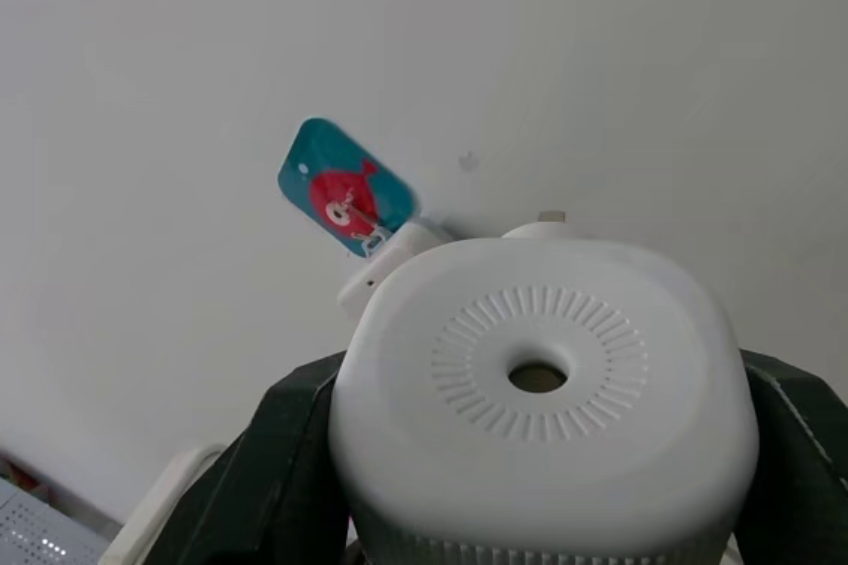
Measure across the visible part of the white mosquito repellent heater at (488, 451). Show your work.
Physical span: about 5.2 cm
Edge pixels: (333, 451), (755, 451)
Span in the image = 755 - 333 = 422 px
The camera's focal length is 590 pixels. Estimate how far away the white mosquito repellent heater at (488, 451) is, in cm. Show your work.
Depth = focal length * physical span / span in the image = 590 * 5.2 / 422 = 7.3 cm
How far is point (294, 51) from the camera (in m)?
0.306
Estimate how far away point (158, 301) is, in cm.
55.5
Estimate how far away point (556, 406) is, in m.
0.077
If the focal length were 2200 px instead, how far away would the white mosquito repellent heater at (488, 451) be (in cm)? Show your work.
Depth = focal length * physical span / span in the image = 2200 * 5.2 / 422 = 27.1 cm
